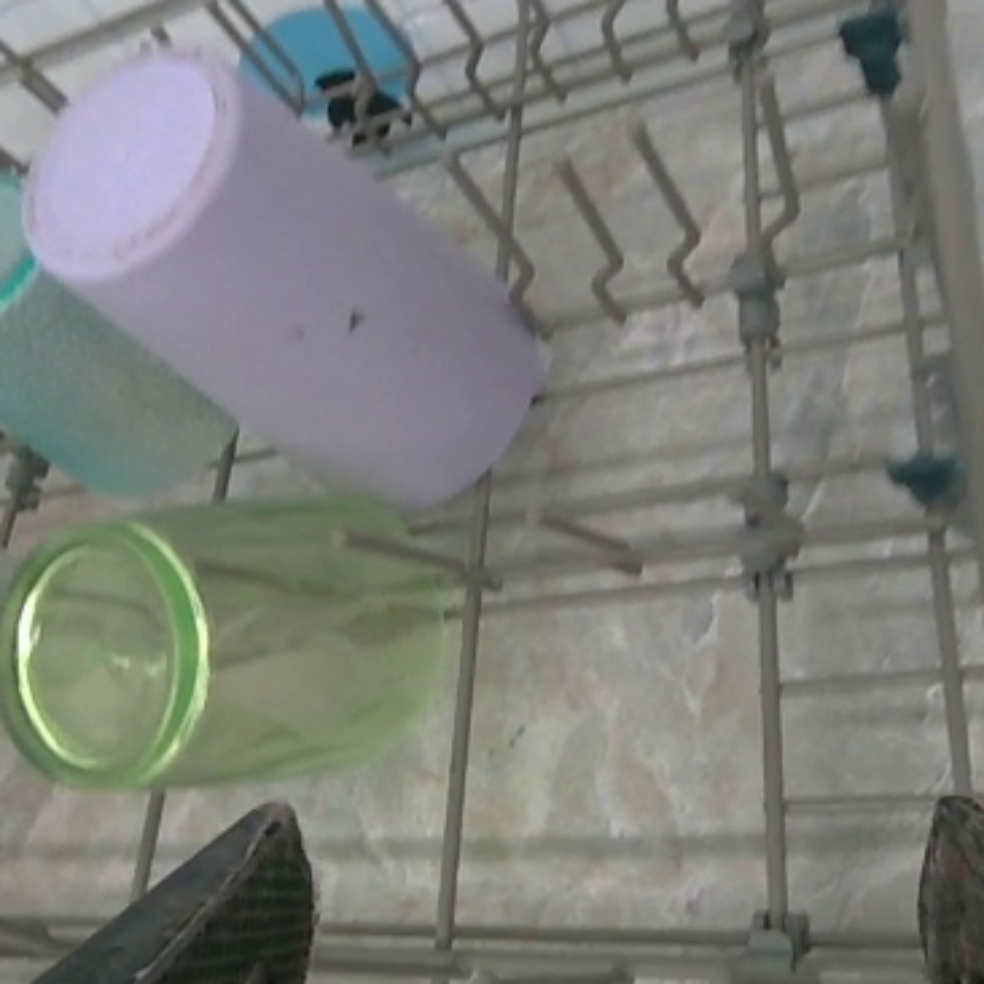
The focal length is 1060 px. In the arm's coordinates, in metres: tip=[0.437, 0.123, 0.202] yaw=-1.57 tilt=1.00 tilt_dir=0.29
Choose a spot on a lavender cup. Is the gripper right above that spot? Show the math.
Lavender cup: at (272, 286)
Where the gripper would land: (938, 968)
Error right in the image: about -0.110 m
Error up in the image: about 0.139 m
Image right, in the arm's axes = (cos(yaw), sin(yaw)) = (cos(-1.57), sin(-1.57)) = (0.001, -1.000)
Image up, in the arm's axes = (-sin(yaw), cos(yaw)) = (1.000, 0.001)
Move = error right * image right + error up * image up = -0.110 * (0.001, -1.000) + 0.139 * (1.000, 0.001) = (0.139, 0.110) m
New position = tip + move = (0.437, 0.123) + (0.139, 0.110) = (0.576, 0.233) m
Length of the move = sqrt(0.139^2 + 0.110^2) = 0.177 m
Lined up (within 0.02 m)? 0.177 >= 0.02, so no
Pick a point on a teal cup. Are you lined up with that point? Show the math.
Teal cup: at (57, 380)
Where the gripper would land: (938, 968)
Error right in the image: about -0.227 m
Error up in the image: about 0.164 m
Image right, in the arm's axes = (cos(yaw), sin(yaw)) = (cos(-1.57), sin(-1.57)) = (0.001, -1.000)
Image up, in the arm's axes = (-sin(yaw), cos(yaw)) = (1.000, 0.001)
Move = error right * image right + error up * image up = -0.227 * (0.001, -1.000) + 0.164 * (1.000, 0.001) = (0.164, 0.227) m
New position = tip + move = (0.437, 0.123) + (0.164, 0.227) = (0.601, 0.350) m
Length of the move = sqrt(0.164^2 + 0.227^2) = 0.280 m
Lined up (within 0.02 m)? 0.280 >= 0.02, so no
